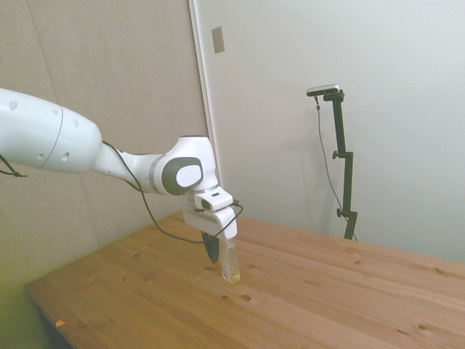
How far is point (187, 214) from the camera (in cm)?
80.3
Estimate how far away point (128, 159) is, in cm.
66.5
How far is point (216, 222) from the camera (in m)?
0.699
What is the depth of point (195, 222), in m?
0.777
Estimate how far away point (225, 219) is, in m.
0.676
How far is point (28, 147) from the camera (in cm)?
41.7
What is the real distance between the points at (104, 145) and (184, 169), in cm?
17.6
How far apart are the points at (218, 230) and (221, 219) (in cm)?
4.4
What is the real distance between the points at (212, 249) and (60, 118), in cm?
47.4
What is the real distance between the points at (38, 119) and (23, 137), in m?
0.032
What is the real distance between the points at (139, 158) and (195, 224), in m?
0.233
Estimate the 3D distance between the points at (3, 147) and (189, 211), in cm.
46.4
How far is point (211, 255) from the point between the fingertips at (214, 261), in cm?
2.8
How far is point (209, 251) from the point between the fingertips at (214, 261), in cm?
3.7
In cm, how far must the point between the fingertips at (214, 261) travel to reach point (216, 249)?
4.4
